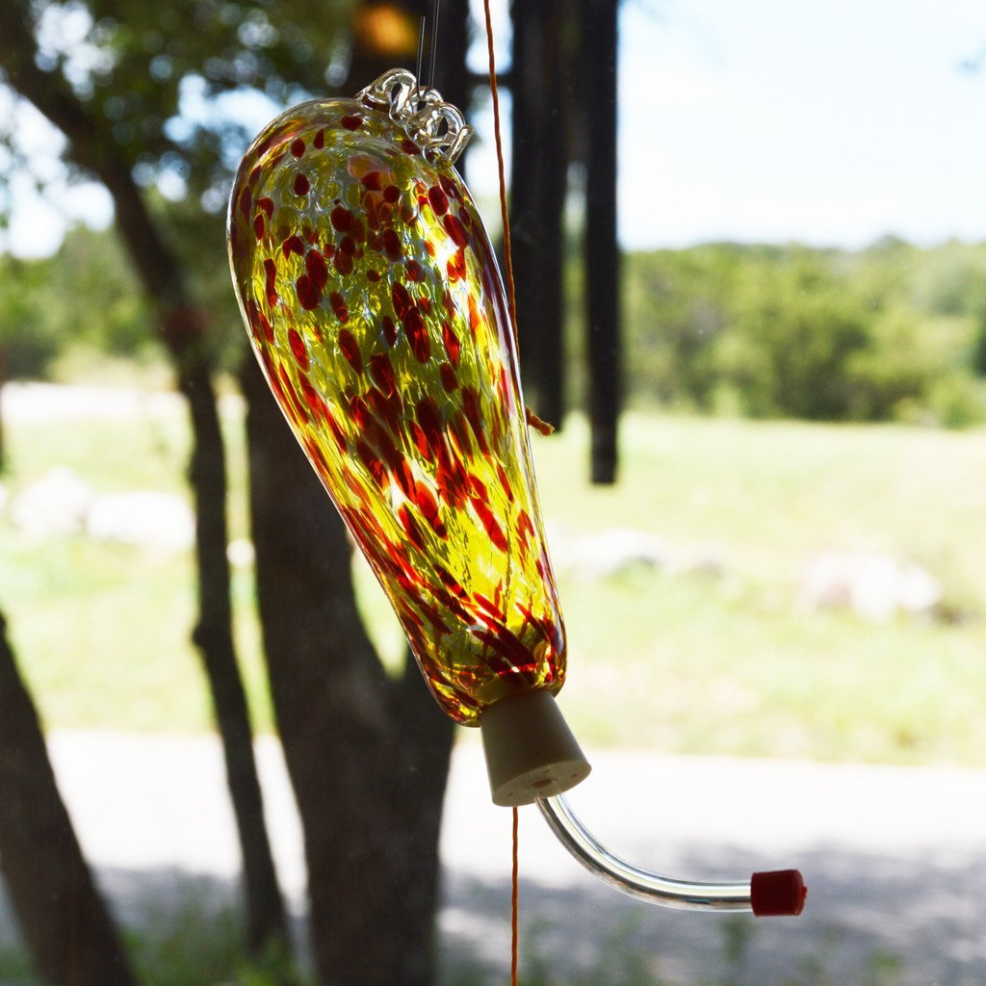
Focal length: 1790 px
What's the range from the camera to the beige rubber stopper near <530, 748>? 437 mm.
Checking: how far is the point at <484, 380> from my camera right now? 439 mm.
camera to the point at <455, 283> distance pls 436 mm.
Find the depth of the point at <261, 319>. 444 mm.
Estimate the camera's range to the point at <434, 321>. 433 mm.
